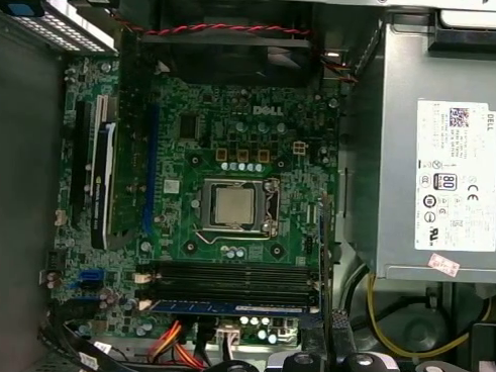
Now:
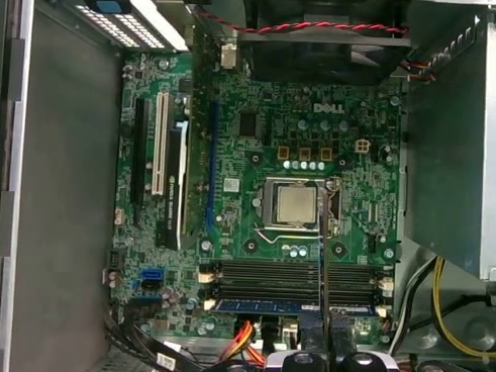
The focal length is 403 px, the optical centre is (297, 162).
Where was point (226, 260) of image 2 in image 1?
[165, 261]
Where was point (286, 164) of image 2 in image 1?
[224, 165]
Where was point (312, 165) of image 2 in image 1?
[250, 166]
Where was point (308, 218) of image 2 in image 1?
[246, 220]
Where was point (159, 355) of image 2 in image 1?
[81, 354]
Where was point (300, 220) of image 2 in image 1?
[237, 222]
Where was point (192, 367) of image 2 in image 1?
[118, 367]
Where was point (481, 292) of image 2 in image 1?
[421, 294]
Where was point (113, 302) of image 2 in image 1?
[52, 303]
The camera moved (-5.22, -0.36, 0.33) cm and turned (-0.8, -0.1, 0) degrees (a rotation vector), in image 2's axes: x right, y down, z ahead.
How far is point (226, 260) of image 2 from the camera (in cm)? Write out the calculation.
Match in image 1: (165, 261)
Lens distortion: small
With the camera's turn undone = (165, 261) rotated by (0.8, 0.1, 0) degrees = (166, 255)
Shift in x = 166 - 226 = -60 px
Pixels from centre = 166 - 297 = -131 px
Depth = (focal length * move right - pixels from centre * move ahead) / shift = (403 * (-5.22) - (-131) * 0.33) / (-60) = (-2103.66 - (-43.23)) / (-60) = -2060.43 / (-60) = 34.3 cm
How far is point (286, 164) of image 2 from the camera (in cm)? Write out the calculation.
Match in image 1: (224, 165)
Lens distortion: small
With the camera's turn undone = (224, 165) rotated by (0.8, 0.1, 0) degrees = (225, 159)
Shift in x = 225 - 286 = -61 px
Pixels from centre = 225 - 297 = -72 px
Depth = (focal length * move right - pixels from centre * move ahead) / shift = (403 * (-5.22) - (-72) * 0.33) / (-61) = (-2103.66 - (-23.76)) / (-61) = -2079.9 / (-61) = 34.1 cm
